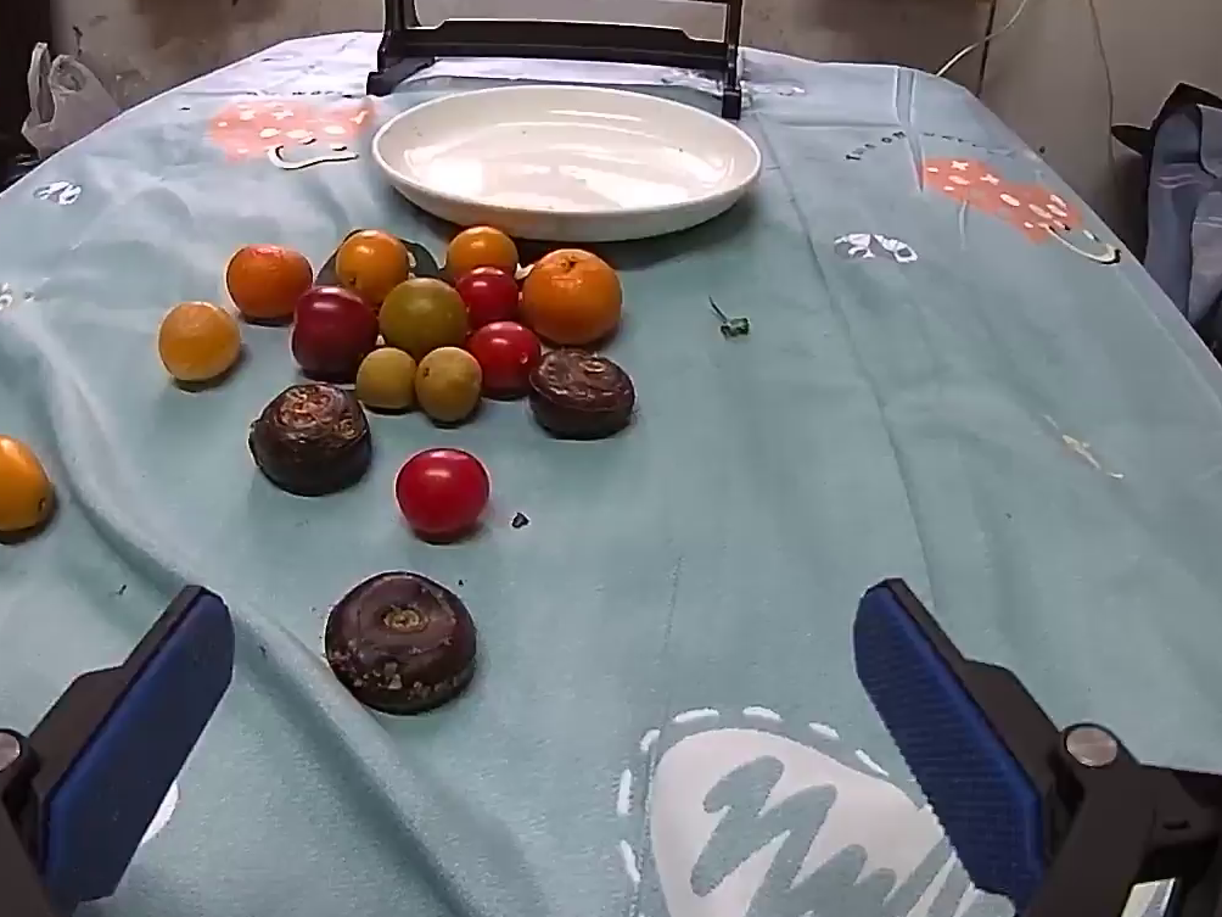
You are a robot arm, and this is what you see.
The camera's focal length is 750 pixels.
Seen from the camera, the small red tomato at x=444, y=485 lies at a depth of 241 mm.
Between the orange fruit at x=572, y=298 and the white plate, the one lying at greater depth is the white plate.
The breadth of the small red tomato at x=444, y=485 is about 31 mm.
